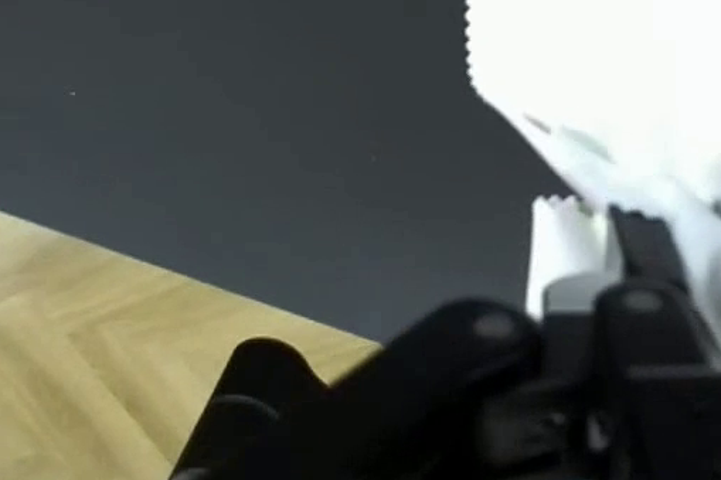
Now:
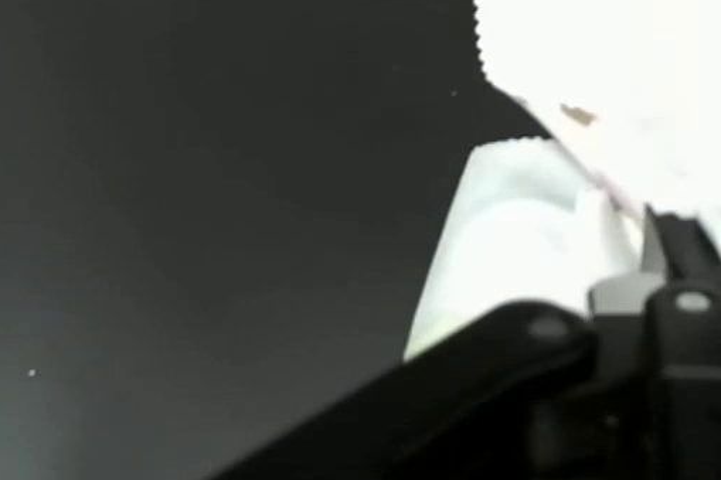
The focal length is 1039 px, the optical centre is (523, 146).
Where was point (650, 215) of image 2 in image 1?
moved
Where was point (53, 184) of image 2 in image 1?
out of view
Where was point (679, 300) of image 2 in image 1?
on the gripper
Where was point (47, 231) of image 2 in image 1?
out of view
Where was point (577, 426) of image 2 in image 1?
on the gripper
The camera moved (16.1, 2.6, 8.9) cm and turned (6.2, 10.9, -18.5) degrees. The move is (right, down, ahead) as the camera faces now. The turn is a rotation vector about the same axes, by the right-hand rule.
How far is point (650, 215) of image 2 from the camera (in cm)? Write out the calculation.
Match in image 1: it moved, so can't triangulate
Estimated depth ≈ 16.1 cm
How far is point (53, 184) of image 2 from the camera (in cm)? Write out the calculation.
Match in image 1: out of view, so can't triangulate
Estimated depth ≈ 33.5 cm
